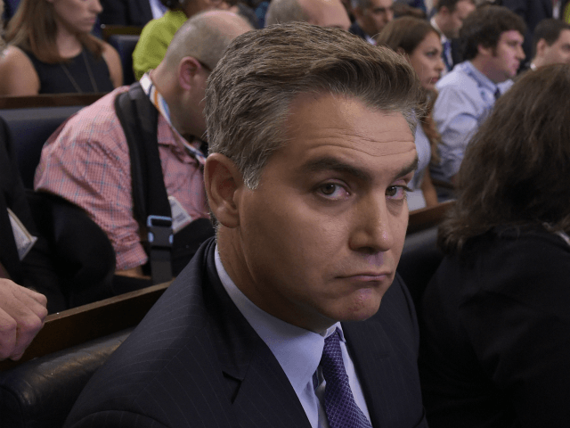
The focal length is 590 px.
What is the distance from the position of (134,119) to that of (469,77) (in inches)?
97.1

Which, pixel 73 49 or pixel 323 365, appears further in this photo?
pixel 73 49

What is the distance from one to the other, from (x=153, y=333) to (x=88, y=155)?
1.13 meters

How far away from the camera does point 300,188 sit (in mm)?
724

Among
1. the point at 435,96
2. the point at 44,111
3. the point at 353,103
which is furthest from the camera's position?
the point at 435,96

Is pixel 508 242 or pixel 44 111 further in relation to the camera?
pixel 44 111

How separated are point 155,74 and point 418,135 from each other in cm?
141

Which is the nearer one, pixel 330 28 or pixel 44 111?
pixel 330 28

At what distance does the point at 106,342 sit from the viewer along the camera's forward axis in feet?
3.00

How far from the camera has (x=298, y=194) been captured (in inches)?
28.5

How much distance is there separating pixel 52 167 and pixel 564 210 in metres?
1.38

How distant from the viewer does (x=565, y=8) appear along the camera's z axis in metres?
6.18

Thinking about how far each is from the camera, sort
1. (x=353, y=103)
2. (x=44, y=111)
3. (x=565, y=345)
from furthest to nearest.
(x=44, y=111) > (x=565, y=345) > (x=353, y=103)

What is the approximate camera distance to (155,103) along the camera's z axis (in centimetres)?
187

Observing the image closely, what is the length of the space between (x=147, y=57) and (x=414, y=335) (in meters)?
2.21

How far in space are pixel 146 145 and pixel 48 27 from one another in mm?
1276

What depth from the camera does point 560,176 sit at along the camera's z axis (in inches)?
49.3

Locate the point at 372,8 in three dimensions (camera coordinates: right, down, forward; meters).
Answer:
(0.64, -1.50, 4.30)

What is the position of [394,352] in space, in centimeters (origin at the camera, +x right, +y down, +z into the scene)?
(19, 24, 101)

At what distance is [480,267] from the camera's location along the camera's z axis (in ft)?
4.16

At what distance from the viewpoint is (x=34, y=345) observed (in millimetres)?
858

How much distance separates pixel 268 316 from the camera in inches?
32.6

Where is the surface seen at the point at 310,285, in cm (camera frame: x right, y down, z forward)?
(3, 9, 73)
